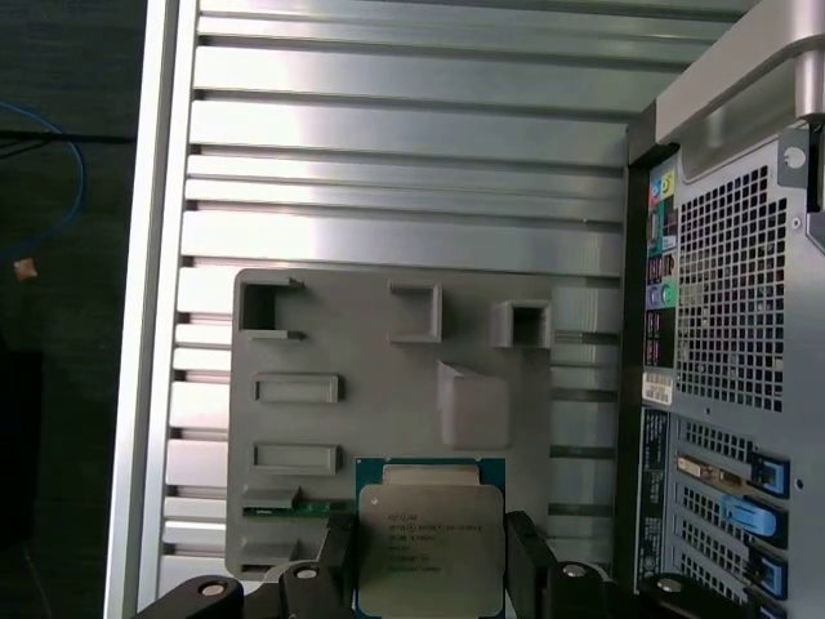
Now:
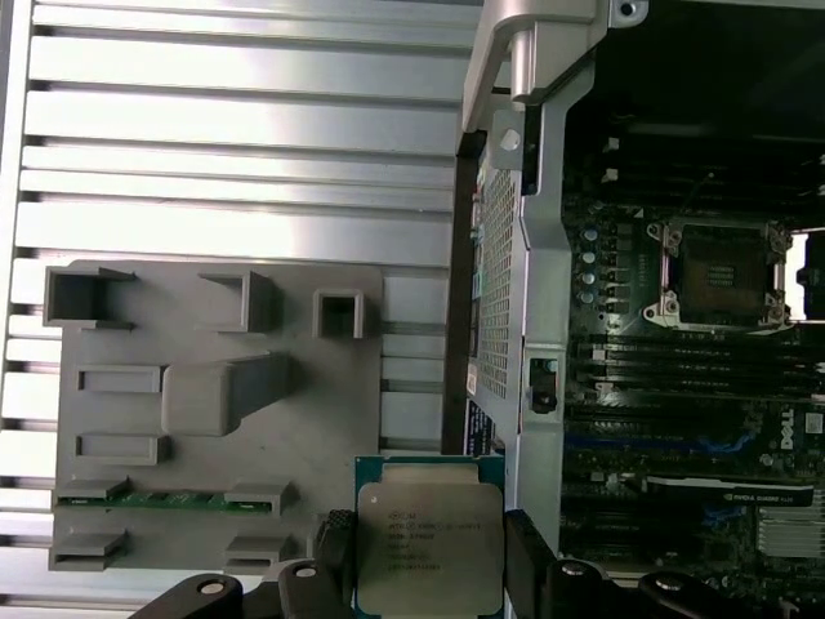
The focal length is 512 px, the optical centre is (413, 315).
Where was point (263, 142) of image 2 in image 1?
[429, 151]
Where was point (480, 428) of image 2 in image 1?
[654, 437]
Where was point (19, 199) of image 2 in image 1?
[184, 208]
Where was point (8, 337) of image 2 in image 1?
[174, 346]
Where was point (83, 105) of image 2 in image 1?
[247, 113]
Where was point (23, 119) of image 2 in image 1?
[188, 128]
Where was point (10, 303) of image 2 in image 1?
[176, 312]
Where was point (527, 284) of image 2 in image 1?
out of view
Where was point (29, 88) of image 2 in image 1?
[193, 97]
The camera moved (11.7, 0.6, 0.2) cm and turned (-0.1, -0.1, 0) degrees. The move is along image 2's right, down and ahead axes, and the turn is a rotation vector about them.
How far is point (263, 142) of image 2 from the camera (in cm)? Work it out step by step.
Same point in image 1: (429, 151)
Lens distortion: small
Without the rotation = (429, 151) rotated by (0.1, 0.1, 0) degrees = (430, 150)
Disparity in x = 430 - 263 = 167 px
Pixels from centre = 430 - 413 = 17 px
Depth = (focal length * move right - pixels from centre * move ahead) / disparity = (512 * 11.7 - 17 * 0.2) / 167 = (5990.4 - 3.4) / 167 = 5987 / 167 = 35.9 cm
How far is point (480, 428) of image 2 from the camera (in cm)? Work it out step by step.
Same point in image 1: (654, 437)
Lens distortion: small
Without the rotation = (654, 437) rotated by (0.1, 0.1, 0) degrees = (655, 436)
Disparity in x = 655 - 480 = 175 px
Pixels from centre = 655 - 413 = 242 px
Depth = (focal length * move right - pixels from centre * move ahead) / disparity = (512 * 11.7 - 242 * 0.2) / 175 = (5990.4 - 48.4) / 175 = 5942 / 175 = 34.0 cm
